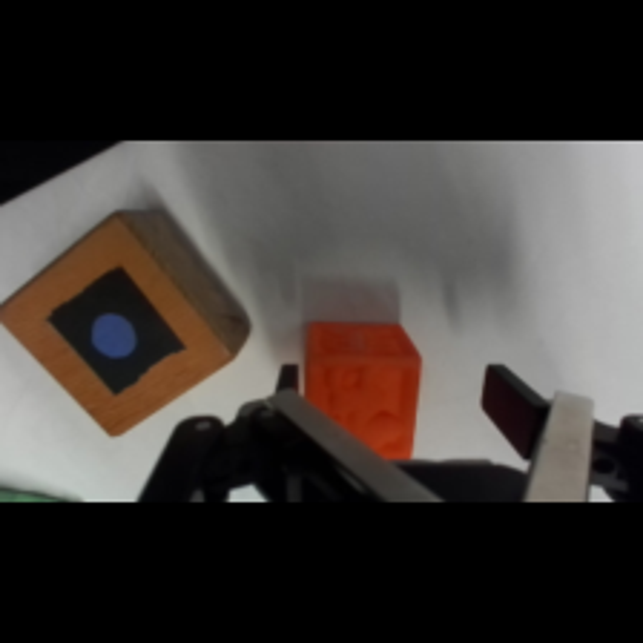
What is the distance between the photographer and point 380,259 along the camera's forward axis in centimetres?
19.3

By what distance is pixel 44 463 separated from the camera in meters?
0.235

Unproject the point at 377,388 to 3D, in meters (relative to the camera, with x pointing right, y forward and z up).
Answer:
(0.025, 0.158, -0.029)

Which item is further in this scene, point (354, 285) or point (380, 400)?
point (354, 285)

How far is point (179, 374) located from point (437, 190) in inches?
6.42

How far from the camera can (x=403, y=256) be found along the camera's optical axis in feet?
0.629

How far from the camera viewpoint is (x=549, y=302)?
19.7cm

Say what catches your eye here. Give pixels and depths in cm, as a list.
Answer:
- red cube (363, 386): 15.8 cm
- brown cube (121, 320): 16.6 cm

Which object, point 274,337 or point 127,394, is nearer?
point 127,394

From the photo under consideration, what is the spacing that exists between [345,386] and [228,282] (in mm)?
92

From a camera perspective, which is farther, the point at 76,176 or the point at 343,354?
the point at 76,176

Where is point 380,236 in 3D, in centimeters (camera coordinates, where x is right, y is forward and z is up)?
(3.1, 18.9, 4.9)

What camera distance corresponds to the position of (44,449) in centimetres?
23.2

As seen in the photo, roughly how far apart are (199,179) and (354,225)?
86 millimetres

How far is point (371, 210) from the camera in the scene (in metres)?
0.186

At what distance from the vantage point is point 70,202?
0.617 feet

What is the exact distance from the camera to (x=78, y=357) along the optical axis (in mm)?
172

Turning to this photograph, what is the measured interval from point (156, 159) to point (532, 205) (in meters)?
0.199
